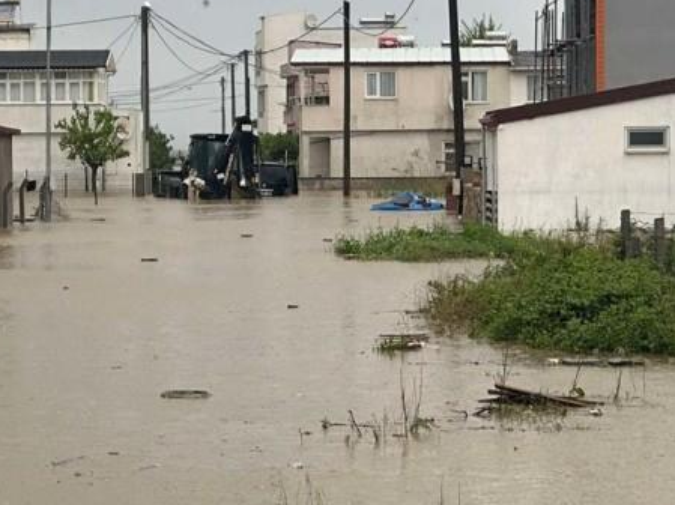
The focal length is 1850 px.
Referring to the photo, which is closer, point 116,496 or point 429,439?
point 116,496

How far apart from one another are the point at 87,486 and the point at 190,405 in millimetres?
3768

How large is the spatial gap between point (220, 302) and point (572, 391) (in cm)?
994

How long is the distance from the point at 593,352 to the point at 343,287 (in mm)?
9122

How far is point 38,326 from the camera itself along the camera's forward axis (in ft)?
71.3

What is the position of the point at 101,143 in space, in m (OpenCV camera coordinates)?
(-10.09, -4.66, 78.90)

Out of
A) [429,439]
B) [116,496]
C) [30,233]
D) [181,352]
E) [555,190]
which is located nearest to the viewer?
[116,496]

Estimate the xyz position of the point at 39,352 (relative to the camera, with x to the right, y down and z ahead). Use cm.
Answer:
(-310, 104, 1921)

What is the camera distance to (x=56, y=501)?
11.3 meters

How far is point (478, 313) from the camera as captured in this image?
21.0 metres

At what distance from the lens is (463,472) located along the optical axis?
12.3m

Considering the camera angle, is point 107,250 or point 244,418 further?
point 107,250

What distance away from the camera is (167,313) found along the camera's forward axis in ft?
76.8

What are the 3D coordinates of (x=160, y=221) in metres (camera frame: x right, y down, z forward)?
(-4.94, -0.86, 51.43)

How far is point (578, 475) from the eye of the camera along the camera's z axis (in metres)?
12.1

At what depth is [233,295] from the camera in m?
26.0

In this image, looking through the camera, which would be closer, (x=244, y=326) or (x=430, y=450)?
(x=430, y=450)

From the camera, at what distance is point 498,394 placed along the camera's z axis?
15.2 m

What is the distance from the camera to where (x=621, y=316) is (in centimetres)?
1829

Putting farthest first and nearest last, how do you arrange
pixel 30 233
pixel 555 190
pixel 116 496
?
pixel 30 233
pixel 555 190
pixel 116 496

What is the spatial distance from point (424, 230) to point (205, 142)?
37.4 meters

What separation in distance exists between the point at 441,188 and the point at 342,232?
1148 inches

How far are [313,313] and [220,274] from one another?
6.88m
